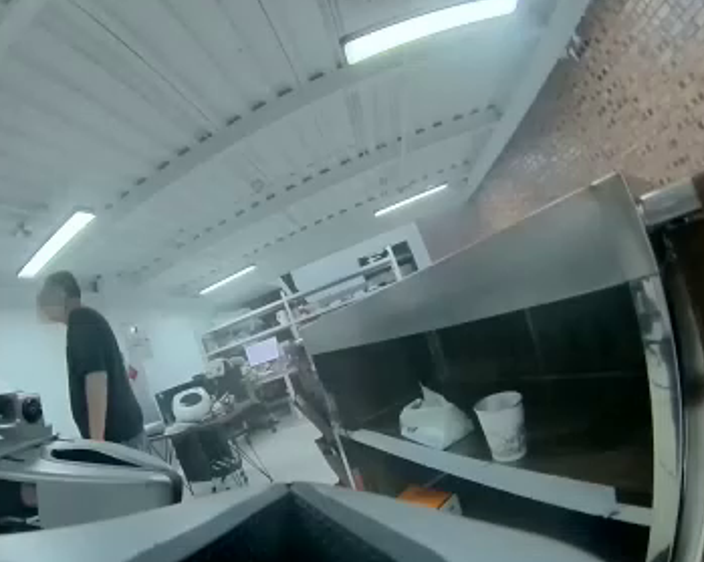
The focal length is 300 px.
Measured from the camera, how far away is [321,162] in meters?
3.142

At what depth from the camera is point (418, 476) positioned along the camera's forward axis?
2.576 feet

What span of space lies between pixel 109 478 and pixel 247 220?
11.724 ft

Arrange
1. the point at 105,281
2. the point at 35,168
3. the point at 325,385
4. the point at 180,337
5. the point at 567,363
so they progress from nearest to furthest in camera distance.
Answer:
the point at 567,363 < the point at 325,385 < the point at 35,168 < the point at 105,281 < the point at 180,337

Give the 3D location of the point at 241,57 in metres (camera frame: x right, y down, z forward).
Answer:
(-0.619, -1.405, 1.604)

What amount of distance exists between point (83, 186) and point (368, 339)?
8.550ft

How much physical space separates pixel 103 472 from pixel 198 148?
2.571 meters

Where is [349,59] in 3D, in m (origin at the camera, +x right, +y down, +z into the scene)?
(0.026, -1.251, 1.560)

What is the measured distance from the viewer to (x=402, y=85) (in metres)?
2.443

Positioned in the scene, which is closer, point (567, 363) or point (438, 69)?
point (567, 363)

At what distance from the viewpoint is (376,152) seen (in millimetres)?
3324

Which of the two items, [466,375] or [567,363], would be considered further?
[466,375]

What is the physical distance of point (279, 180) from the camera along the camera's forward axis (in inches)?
123.01

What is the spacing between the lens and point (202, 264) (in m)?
3.951

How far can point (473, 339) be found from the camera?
84.6cm

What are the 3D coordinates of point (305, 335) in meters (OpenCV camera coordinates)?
(-0.121, 0.143, 0.781)

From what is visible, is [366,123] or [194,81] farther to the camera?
[366,123]

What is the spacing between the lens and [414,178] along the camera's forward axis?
4.295 m

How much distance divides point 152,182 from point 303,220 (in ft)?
7.299

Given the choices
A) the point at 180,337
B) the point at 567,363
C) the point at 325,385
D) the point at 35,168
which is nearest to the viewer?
the point at 567,363

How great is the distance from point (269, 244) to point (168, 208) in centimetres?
183.3

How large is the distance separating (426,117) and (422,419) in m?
3.248

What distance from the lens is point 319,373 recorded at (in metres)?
0.784
